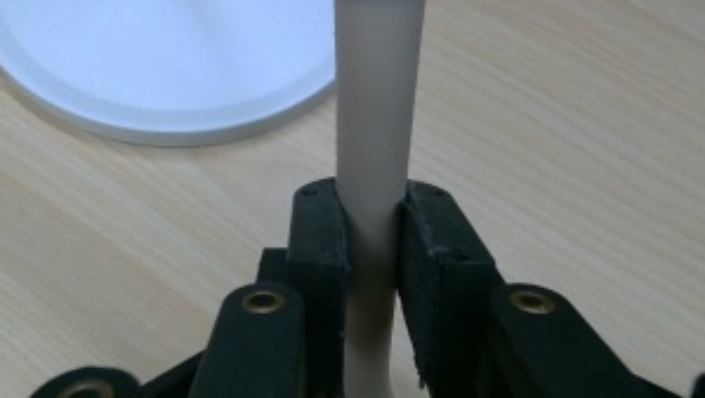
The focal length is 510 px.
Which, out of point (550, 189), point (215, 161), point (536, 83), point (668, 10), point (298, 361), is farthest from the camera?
point (668, 10)

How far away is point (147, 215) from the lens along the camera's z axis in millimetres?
215

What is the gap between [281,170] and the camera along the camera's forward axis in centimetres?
23.4

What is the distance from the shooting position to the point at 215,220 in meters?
0.220

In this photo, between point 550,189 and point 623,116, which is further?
point 623,116

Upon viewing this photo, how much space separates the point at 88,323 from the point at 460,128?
190 millimetres

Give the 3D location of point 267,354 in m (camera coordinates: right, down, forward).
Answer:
(-0.010, 0.019, 0.061)

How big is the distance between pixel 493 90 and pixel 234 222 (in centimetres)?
15.2

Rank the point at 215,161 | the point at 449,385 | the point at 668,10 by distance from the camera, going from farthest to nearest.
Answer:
the point at 668,10 → the point at 215,161 → the point at 449,385

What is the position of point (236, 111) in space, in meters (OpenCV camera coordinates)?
(-0.053, -0.040, 0.230)

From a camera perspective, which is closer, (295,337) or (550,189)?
(295,337)

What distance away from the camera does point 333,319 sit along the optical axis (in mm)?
77

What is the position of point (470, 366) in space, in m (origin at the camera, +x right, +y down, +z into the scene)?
(0.018, 0.026, 0.081)

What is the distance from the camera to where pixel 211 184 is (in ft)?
0.739

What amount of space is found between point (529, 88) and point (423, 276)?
0.737 feet

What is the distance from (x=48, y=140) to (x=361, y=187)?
19.0 centimetres

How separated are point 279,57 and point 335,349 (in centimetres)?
19.3

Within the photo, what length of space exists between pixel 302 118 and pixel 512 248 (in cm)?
11.5

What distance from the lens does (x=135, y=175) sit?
221mm

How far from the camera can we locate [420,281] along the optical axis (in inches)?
3.31

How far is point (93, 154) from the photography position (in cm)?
22.2

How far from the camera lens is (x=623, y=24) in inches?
12.25

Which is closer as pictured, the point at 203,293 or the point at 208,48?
the point at 203,293
